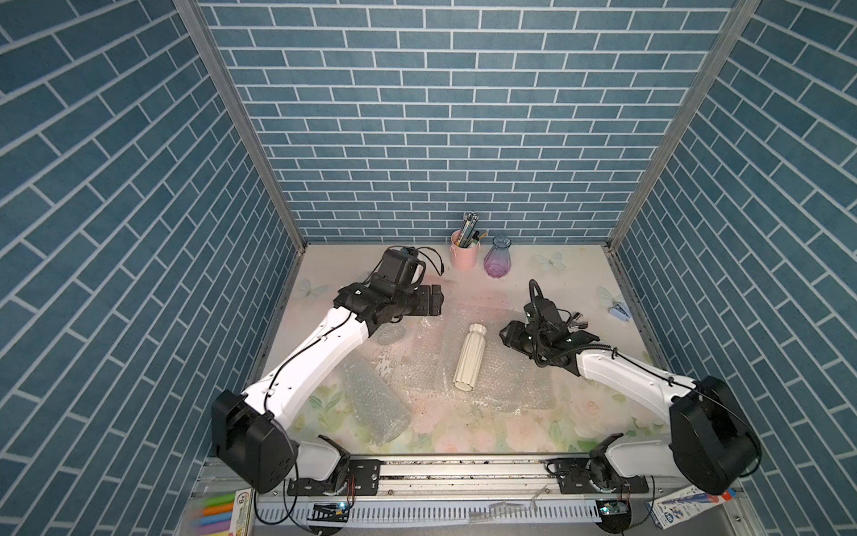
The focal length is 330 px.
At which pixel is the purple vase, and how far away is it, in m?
(497, 260), 1.072 m
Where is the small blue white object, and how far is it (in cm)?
(620, 311), 103.1 cm
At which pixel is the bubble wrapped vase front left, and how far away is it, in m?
(382, 416), 0.765 m
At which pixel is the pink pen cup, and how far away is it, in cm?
(464, 258), 109.7 cm
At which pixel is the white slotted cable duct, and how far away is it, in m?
(296, 513), 0.712 m
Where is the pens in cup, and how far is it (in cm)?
(469, 236), 110.1 cm
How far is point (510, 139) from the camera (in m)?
0.959
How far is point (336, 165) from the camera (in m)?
1.023
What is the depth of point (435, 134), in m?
0.942
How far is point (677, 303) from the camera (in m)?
0.932
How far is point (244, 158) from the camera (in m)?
0.940
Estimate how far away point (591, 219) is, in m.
1.193
